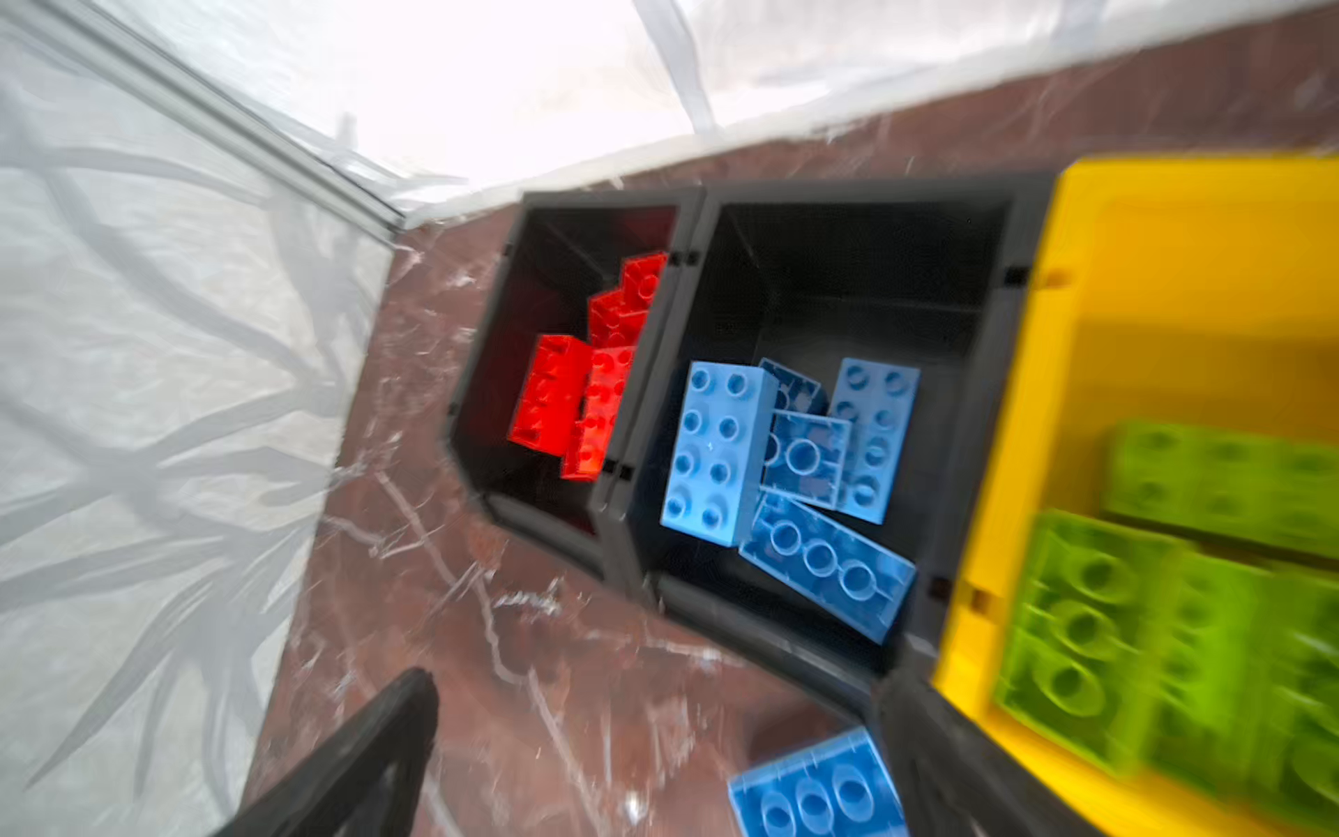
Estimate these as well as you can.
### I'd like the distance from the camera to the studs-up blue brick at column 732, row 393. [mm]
188 mm

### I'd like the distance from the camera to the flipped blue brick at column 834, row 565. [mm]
197 mm

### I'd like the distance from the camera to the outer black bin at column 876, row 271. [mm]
210 mm

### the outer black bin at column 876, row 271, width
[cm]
11.9 cm

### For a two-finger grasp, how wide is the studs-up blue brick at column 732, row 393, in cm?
3.6 cm

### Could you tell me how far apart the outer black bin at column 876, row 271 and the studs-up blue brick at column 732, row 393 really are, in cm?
8.9 cm

